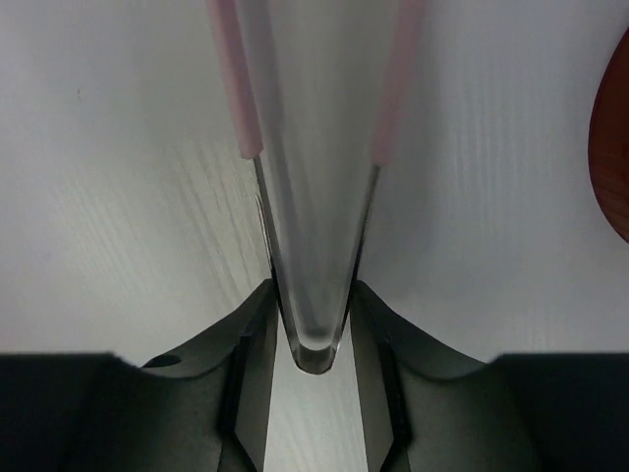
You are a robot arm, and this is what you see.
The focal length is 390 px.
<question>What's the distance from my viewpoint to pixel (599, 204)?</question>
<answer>13.1 centimetres</answer>
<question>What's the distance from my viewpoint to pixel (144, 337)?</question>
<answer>16.7 centimetres</answer>
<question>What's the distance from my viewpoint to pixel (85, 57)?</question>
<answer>12.4 centimetres</answer>
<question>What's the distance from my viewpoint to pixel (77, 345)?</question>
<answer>17.1 centimetres</answer>
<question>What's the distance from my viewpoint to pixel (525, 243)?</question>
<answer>13.8 centimetres</answer>
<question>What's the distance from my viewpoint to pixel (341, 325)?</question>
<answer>15.8 centimetres</answer>
